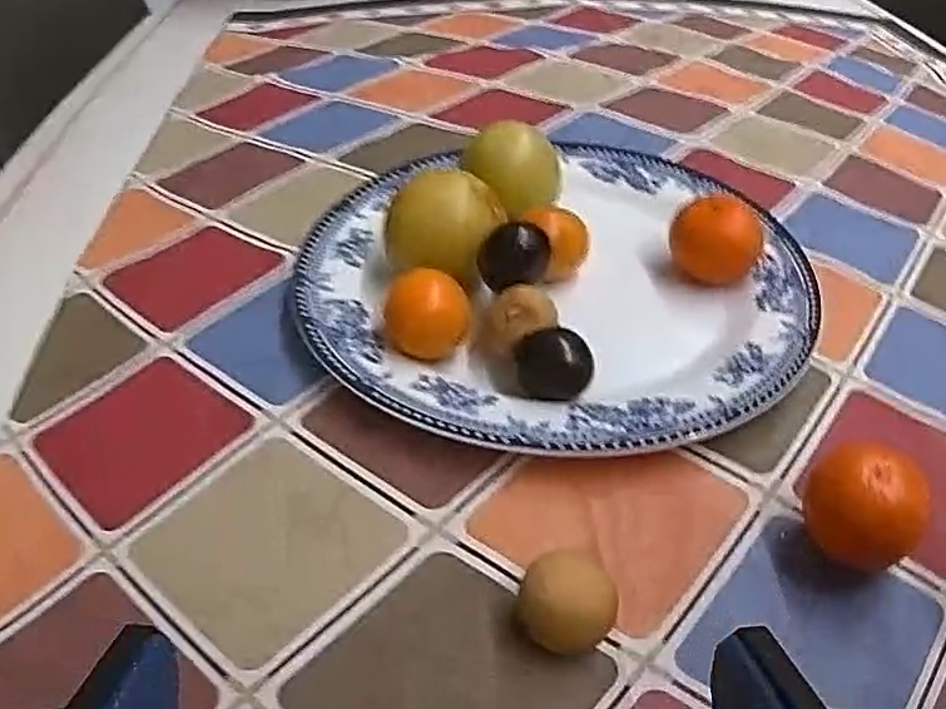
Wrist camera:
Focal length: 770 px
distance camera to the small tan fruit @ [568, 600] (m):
0.19
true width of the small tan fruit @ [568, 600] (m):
0.03
